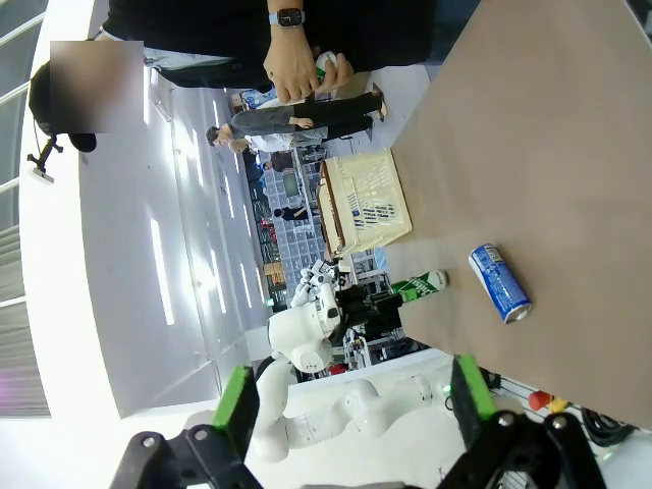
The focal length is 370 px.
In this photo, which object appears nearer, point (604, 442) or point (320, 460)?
point (604, 442)

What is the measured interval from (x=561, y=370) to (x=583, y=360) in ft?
0.21

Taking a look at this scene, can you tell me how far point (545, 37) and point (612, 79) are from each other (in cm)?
11.2

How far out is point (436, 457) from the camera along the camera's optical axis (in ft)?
5.82

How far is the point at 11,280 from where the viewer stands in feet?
10.89

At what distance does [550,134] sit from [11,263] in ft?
16.18

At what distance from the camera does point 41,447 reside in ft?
7.45

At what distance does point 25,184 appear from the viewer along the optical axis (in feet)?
8.89

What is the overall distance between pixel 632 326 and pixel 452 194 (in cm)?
53.5

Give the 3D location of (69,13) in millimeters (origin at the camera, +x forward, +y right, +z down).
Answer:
(2809, -2793, -2755)

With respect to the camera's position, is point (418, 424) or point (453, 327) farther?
point (418, 424)

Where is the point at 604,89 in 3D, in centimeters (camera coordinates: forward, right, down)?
(27.0, 30.0, -17.5)

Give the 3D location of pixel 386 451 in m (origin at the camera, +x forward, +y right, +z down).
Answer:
(1.787, 0.378, 1.050)

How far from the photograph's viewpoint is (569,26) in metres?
0.28

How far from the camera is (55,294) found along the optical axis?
2.57 m

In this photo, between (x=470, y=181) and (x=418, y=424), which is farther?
(x=418, y=424)

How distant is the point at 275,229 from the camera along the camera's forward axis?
597.0 cm

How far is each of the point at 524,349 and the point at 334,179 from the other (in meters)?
0.68

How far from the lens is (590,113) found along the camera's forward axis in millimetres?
305

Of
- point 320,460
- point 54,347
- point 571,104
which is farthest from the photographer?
point 54,347

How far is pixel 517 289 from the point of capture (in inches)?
20.54

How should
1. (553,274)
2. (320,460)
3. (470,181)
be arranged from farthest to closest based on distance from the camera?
(320,460), (470,181), (553,274)

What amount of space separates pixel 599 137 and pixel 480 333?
598 millimetres
